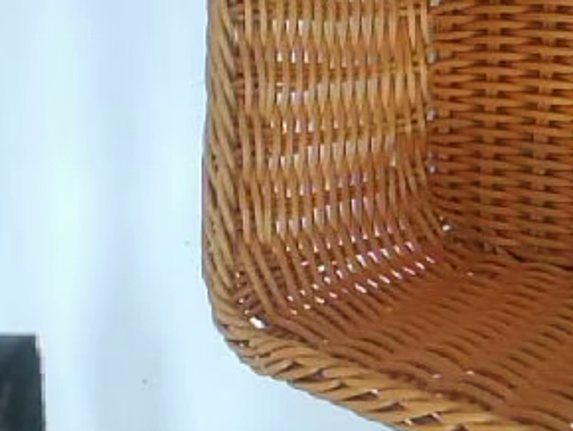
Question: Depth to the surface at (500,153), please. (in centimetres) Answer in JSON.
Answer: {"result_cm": 32.7}

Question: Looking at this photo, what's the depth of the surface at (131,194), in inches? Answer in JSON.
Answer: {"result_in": 21.7}

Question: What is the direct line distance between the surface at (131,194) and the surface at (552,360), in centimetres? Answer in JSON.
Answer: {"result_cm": 32.9}

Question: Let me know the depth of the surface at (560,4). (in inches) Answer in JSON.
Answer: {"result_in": 12.1}

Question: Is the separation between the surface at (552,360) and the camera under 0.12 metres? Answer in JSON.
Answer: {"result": false}

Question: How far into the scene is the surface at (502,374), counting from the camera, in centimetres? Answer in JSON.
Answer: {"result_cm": 26.0}

